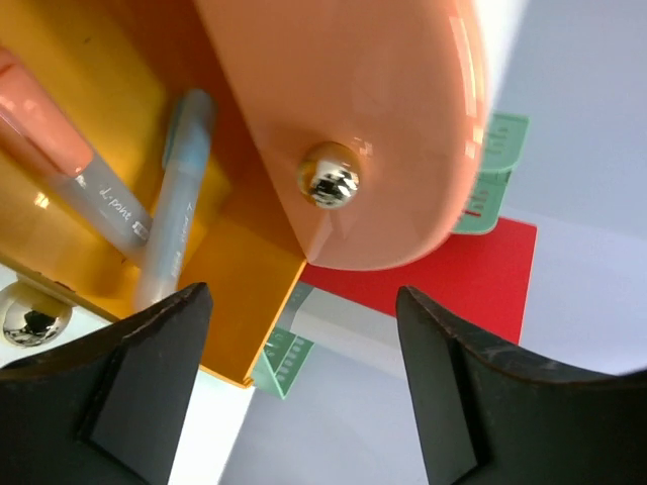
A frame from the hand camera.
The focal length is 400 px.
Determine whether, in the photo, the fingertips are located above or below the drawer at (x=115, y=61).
below
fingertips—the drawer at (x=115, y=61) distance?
126 millimeters
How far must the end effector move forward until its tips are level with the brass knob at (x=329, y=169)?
22 millimeters
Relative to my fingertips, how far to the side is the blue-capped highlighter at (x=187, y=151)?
left: 59 millimeters
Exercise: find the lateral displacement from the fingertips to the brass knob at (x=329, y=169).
right: 10 millimeters
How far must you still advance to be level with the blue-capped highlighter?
78 millimeters
